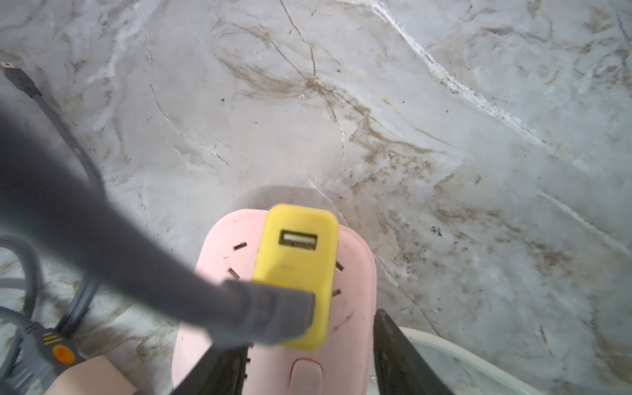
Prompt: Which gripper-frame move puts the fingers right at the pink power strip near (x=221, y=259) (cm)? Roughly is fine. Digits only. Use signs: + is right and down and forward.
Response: [-5, -1, +3]

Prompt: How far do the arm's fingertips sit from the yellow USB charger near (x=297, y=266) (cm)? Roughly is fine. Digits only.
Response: 4

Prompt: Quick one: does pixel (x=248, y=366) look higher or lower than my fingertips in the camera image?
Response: lower

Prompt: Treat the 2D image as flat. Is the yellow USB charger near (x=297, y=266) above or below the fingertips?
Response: above

